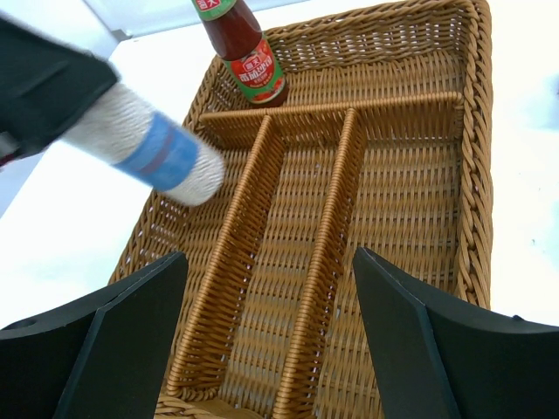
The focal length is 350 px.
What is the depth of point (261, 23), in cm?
53.0
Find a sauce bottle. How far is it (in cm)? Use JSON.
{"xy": [238, 38], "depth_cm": 32.8}
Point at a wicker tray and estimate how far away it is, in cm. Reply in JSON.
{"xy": [371, 159], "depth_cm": 32.2}
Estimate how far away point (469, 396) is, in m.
0.06
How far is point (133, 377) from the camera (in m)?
0.10
